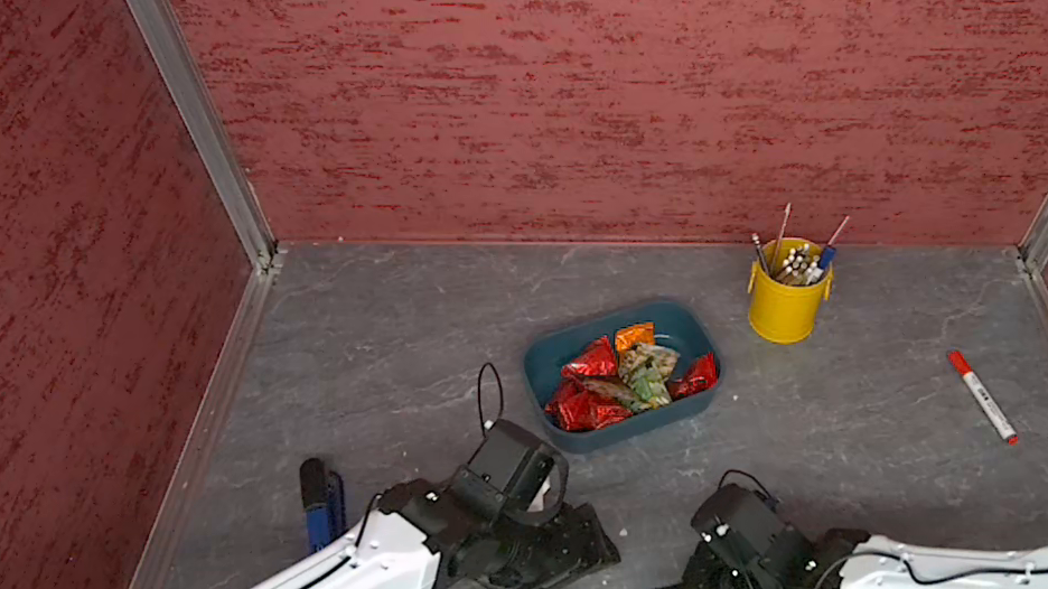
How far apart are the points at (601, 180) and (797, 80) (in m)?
0.30
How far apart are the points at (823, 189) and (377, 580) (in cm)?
88.1
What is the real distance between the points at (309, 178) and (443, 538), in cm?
76.2
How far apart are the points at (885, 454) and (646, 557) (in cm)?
33.4
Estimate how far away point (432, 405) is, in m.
1.06
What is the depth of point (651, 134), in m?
1.11
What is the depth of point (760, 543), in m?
0.70
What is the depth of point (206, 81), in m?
1.05
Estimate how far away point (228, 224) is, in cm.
119.6
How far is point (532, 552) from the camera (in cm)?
72.4
